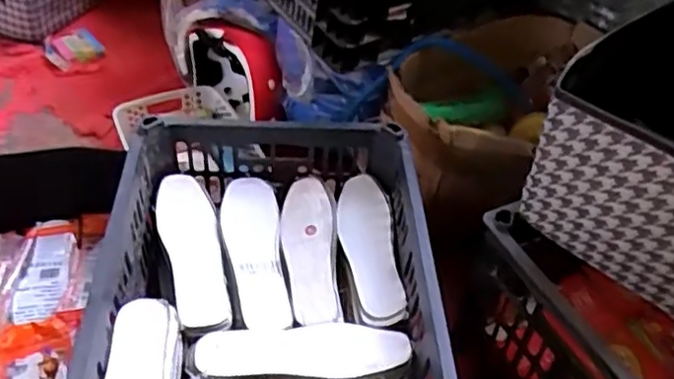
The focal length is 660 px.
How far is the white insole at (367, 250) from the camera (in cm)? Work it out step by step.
Edge pixels: (356, 175), (382, 326)
Real size ≈ 19.0 cm
Size in the image = √((382 − 356)² + (326 − 175)²) = 153 px
Distance from the camera = focal length × real size / size in the image = 660 × 19.0 / 153 = 82.0 cm
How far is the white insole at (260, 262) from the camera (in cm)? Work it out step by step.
Edge pixels: (244, 177), (264, 329)
Real size ≈ 18.4 cm
Size in the image = √((264 − 244)² + (329 − 177)²) = 153 px
Distance from the camera = focal length × real size / size in the image = 660 × 18.4 / 153 = 79.4 cm
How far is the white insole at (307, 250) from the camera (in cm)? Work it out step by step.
Edge pixels: (304, 177), (314, 324)
Real size ≈ 17.9 cm
Size in the image = √((314 − 304)² + (324 − 177)²) = 147 px
Distance from the camera = focal length × real size / size in the image = 660 × 17.9 / 147 = 80.4 cm
